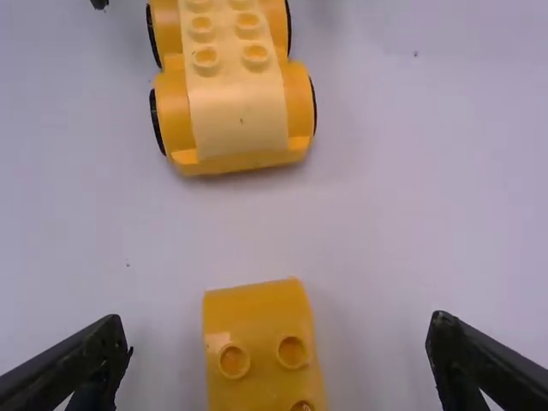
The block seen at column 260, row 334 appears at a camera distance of 3.7 in.
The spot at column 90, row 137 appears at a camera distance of 5.7 in.
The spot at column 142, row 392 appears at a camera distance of 4.2 in.
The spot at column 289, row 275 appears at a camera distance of 4.9 in.
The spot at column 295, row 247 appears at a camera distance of 5.1 in.
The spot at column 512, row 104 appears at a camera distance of 6.6 in.
